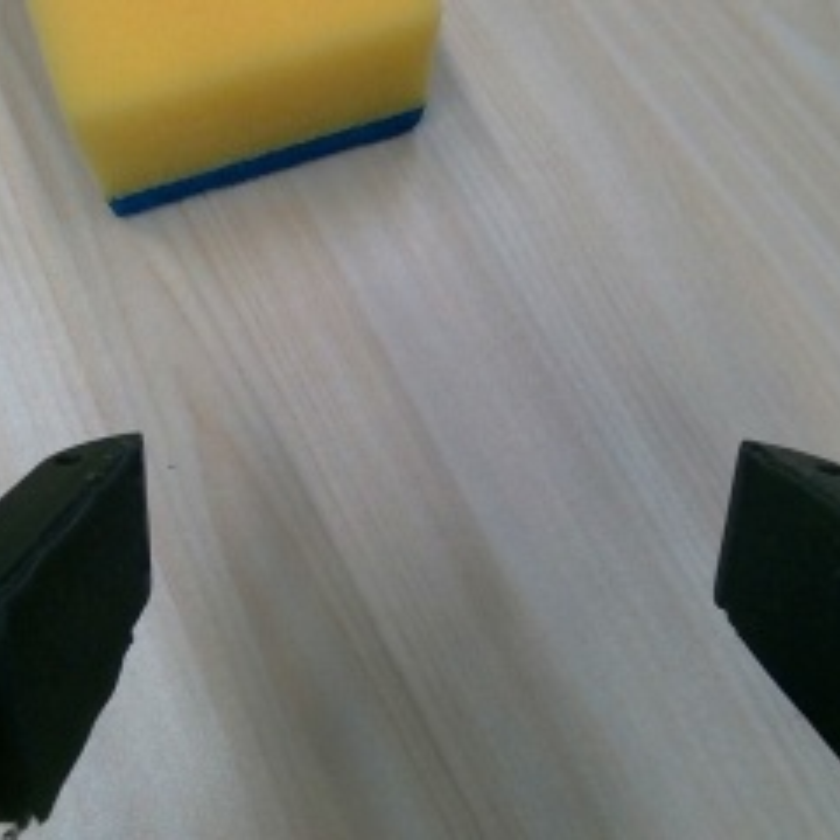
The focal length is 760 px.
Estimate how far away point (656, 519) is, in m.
0.150
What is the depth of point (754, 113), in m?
0.172
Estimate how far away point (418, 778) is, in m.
0.137
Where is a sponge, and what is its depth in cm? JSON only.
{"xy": [215, 89], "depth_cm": 13.0}
